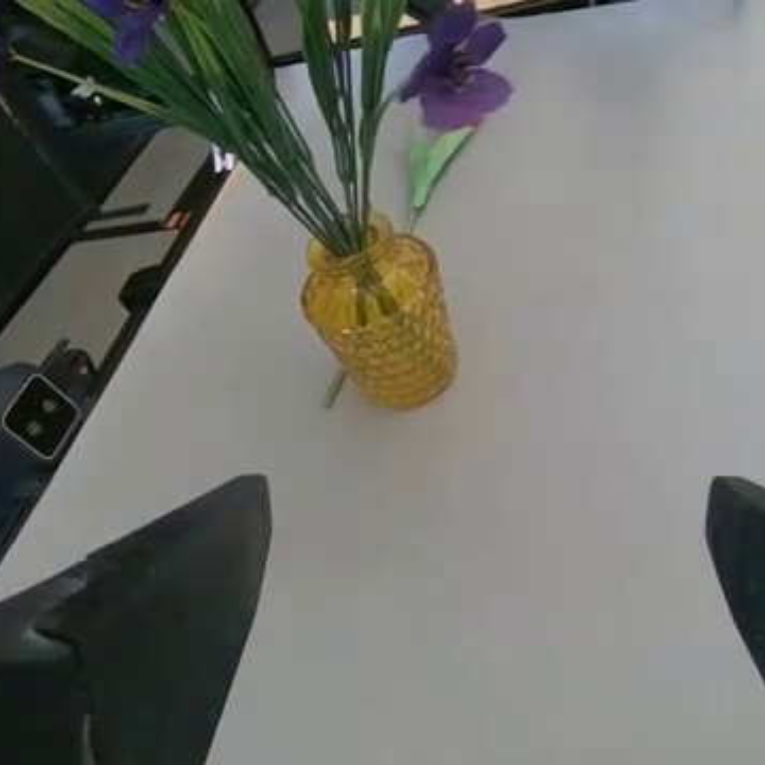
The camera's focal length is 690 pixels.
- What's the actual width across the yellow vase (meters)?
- approx. 0.065 m
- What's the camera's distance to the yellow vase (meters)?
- approx. 0.337 m
